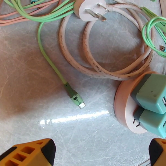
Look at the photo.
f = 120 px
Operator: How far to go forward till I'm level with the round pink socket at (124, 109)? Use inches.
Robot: About 2 inches.
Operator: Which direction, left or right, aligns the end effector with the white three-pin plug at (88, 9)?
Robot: Left.
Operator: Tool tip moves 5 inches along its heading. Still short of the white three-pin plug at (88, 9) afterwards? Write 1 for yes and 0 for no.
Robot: 0
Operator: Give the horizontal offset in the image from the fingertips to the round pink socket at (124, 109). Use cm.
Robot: 3 centimetres right.
